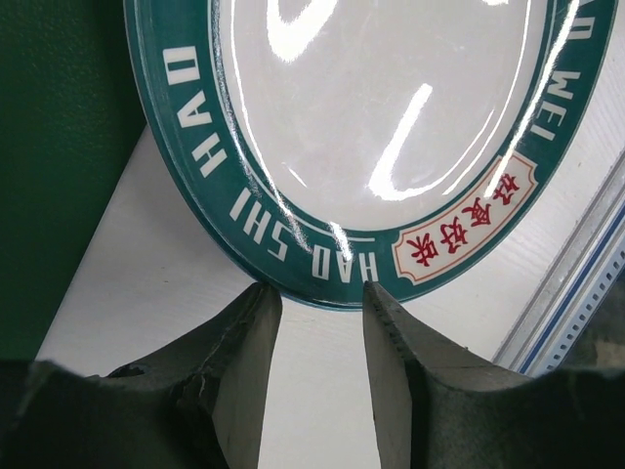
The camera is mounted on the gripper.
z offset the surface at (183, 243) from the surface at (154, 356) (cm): 7
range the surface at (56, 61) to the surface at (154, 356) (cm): 9
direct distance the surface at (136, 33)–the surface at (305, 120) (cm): 6
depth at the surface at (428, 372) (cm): 7
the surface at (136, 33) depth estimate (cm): 10
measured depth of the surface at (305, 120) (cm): 15
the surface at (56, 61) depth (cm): 12
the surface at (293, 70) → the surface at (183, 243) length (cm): 7
